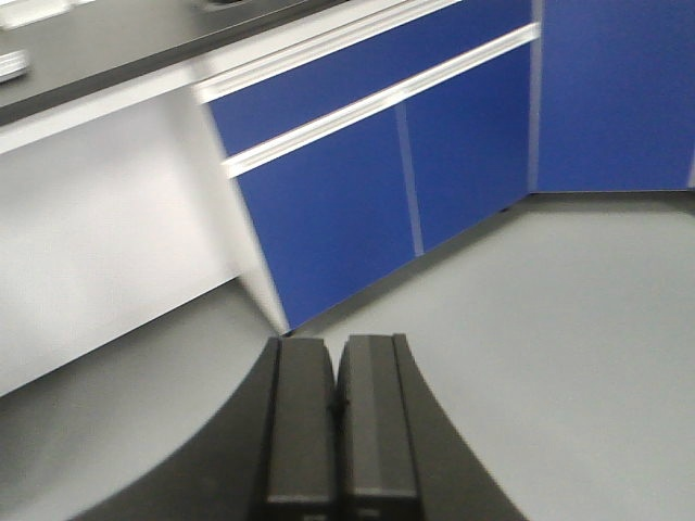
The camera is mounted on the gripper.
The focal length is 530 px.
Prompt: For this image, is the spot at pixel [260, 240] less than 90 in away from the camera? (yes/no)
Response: Yes

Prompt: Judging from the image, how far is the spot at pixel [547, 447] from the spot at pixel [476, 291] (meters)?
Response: 0.423 m

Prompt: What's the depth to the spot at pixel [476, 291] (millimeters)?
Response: 1318 mm

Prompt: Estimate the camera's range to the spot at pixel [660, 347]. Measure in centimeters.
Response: 109.5 cm

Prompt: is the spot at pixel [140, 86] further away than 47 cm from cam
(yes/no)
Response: Yes

